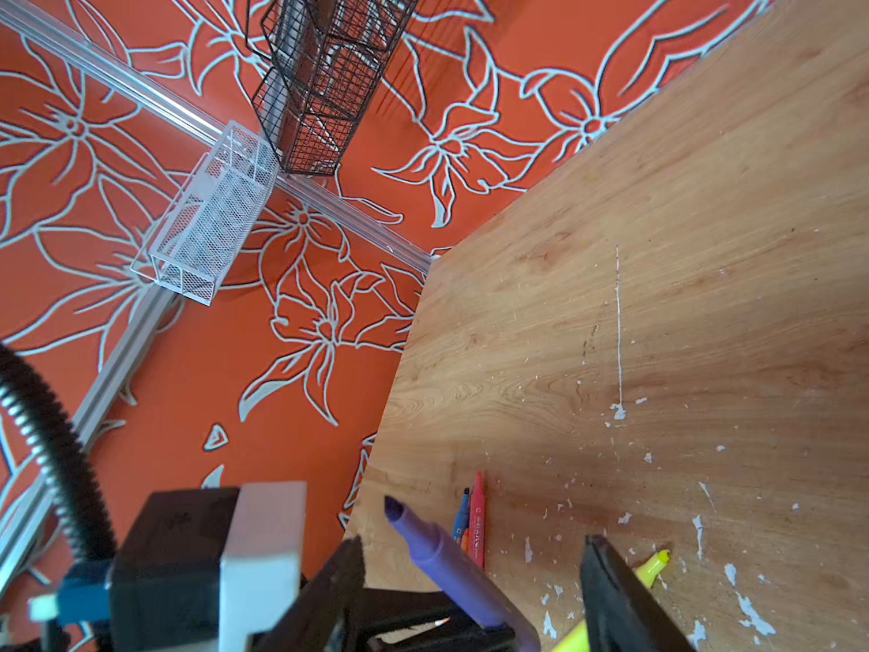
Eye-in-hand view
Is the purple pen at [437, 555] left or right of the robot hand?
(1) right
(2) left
(2) left
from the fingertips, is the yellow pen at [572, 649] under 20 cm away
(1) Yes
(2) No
(2) No
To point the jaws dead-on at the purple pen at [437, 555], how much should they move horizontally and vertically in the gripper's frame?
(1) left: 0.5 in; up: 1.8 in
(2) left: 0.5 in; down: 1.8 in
(2) left: 0.5 in; down: 1.8 in
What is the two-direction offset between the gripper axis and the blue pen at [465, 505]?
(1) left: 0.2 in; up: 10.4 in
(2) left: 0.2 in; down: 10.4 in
(2) left: 0.2 in; down: 10.4 in
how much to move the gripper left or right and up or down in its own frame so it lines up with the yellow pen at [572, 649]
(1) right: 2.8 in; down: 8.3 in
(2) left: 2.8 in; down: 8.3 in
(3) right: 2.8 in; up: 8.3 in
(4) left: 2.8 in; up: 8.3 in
(1) right: 2.8 in; down: 8.3 in
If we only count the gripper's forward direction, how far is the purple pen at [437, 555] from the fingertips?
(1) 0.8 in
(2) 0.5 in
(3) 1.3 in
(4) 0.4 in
(3) 1.3 in
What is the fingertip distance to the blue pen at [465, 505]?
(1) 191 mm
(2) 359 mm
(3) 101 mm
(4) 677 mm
(2) 359 mm
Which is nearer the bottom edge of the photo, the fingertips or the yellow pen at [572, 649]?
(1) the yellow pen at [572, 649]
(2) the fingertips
(1) the yellow pen at [572, 649]
